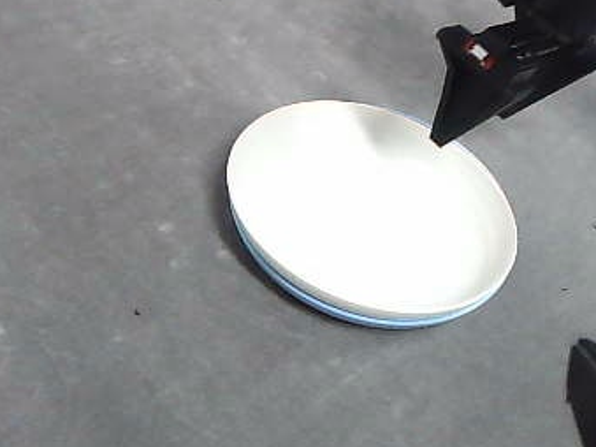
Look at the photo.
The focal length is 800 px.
Can you tell me which is farther away, point [552, 83] or point [575, 85]? Tell me briefly. My answer is point [575, 85].
How far into the scene is point [581, 426], counting from the camera in millimetres? Tell me briefly. 121 millimeters from the camera.
is point [255, 293] further away than 900 millimeters from cam
Reply YES or NO. NO
